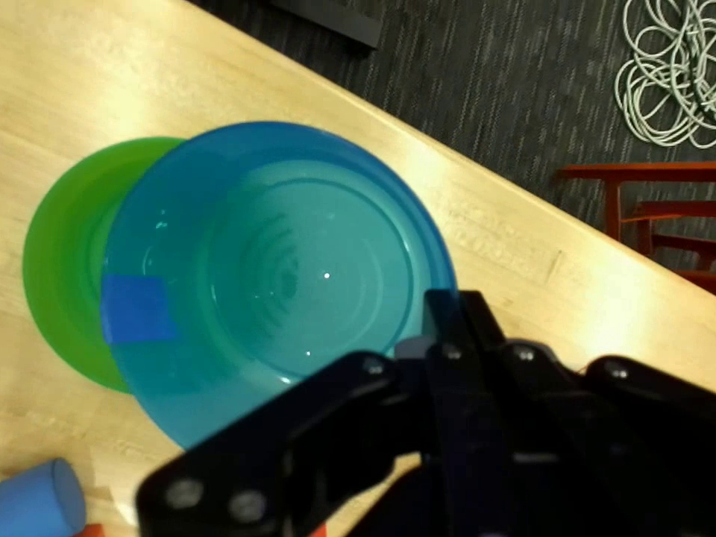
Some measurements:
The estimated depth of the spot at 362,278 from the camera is 8.0 in.
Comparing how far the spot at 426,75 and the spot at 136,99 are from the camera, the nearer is the spot at 136,99.
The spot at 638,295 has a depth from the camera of 15.5 in.
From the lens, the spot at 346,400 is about 4.2 in away.
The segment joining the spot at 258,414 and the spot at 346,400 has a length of 0.7 in.
